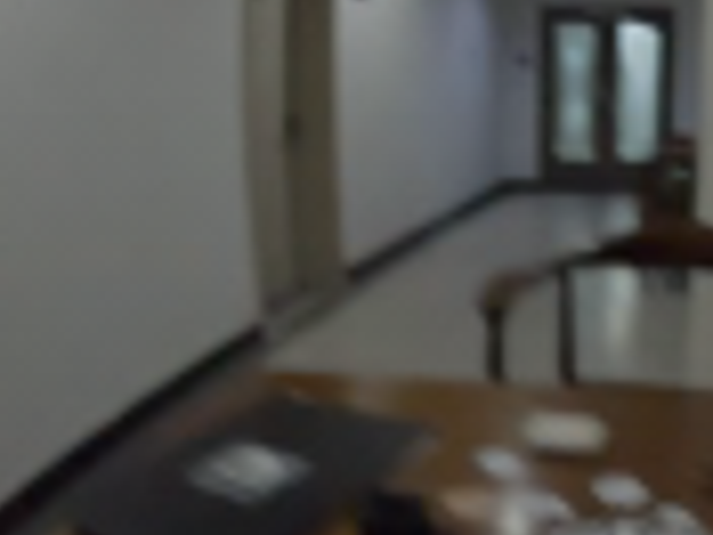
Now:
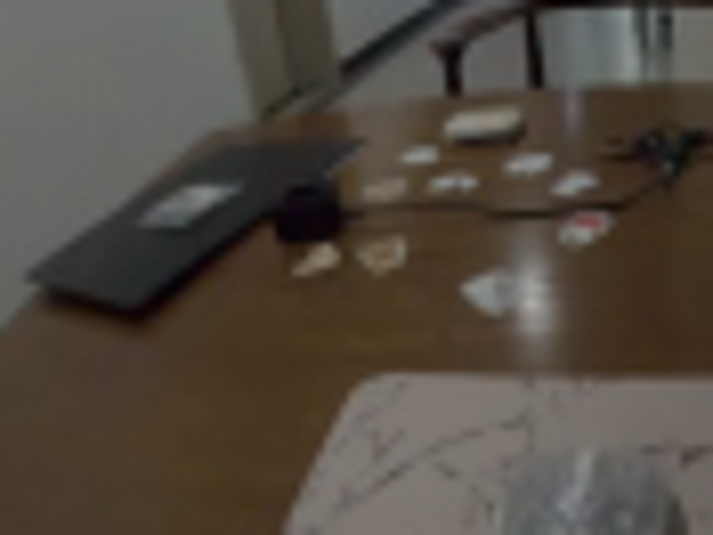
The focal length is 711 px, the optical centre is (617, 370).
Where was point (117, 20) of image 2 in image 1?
[138, 182]
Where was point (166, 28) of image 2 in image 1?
[184, 202]
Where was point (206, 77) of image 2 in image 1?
[218, 261]
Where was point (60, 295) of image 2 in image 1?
out of view
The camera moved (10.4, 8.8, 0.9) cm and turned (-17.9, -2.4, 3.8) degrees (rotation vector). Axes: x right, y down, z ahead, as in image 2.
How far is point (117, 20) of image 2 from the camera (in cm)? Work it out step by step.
In image 1: (138, 182)
Lens distortion: too large to triangulate
Depth ≈ 179.4 cm
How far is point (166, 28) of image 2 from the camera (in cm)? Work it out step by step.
In image 1: (184, 202)
Lens distortion: too large to triangulate
Depth ≈ 209.0 cm
